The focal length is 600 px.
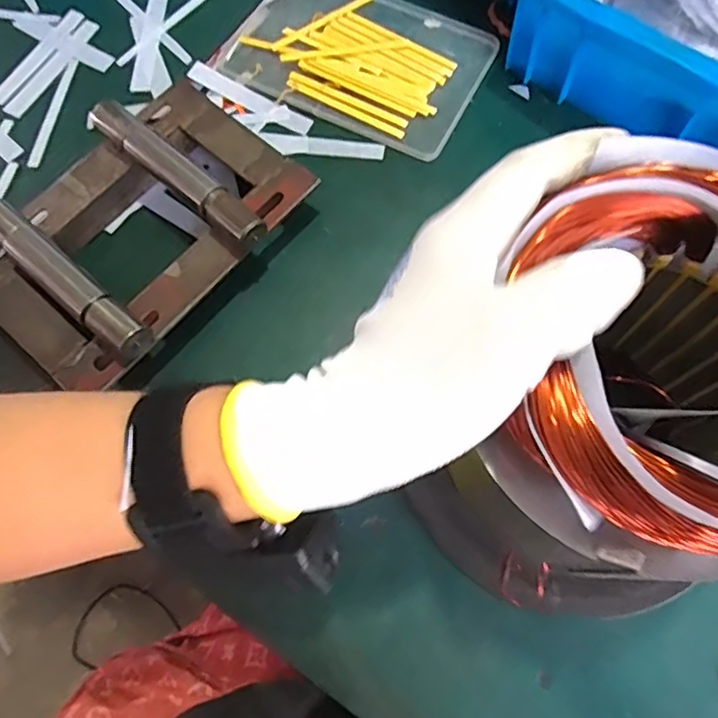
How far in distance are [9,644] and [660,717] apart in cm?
114.3

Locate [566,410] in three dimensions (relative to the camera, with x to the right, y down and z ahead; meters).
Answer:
(0.065, 0.016, 0.186)

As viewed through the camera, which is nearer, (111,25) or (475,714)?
(475,714)

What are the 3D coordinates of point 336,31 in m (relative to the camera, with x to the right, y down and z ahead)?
(-0.016, -0.247, 0.445)

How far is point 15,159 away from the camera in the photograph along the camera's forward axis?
426mm

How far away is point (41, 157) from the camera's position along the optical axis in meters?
0.43

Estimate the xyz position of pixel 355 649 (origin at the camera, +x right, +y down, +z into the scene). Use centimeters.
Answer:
(-0.2, 15.8, 32.9)

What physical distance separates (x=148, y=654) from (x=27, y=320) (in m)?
0.29

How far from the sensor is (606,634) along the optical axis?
1.026ft

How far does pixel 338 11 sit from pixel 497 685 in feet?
1.53

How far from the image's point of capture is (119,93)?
17.10 inches

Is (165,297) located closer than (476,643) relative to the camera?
No

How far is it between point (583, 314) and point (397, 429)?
0.230ft

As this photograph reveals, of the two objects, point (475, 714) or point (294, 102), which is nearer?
point (475, 714)

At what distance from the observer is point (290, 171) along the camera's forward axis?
384 mm

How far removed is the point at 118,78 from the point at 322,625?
1.326 ft

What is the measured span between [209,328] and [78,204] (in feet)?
0.38

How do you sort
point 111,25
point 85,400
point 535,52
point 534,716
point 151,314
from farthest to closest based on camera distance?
point 111,25
point 535,52
point 151,314
point 534,716
point 85,400

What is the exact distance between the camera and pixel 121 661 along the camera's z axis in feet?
1.62

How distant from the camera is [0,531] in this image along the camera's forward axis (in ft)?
0.77

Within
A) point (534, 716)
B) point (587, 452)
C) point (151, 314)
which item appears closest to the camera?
point (587, 452)

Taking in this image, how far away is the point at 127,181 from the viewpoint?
404 mm

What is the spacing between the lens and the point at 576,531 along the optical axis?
8.73 inches
